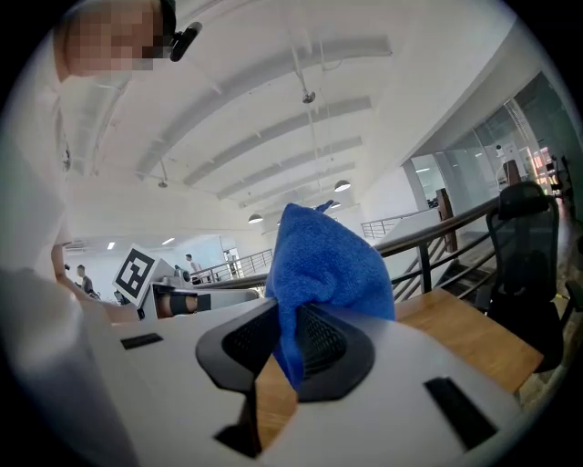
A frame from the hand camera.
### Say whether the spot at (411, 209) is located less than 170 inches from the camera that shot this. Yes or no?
yes

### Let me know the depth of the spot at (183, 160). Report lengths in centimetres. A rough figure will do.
approximately 268 centimetres

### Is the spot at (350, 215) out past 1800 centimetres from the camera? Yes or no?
no

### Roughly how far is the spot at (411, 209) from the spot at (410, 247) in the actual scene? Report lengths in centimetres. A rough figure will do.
approximately 325 centimetres

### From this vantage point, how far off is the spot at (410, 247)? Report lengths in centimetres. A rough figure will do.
approximately 64 centimetres

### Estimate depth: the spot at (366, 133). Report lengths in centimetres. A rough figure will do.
approximately 335 centimetres

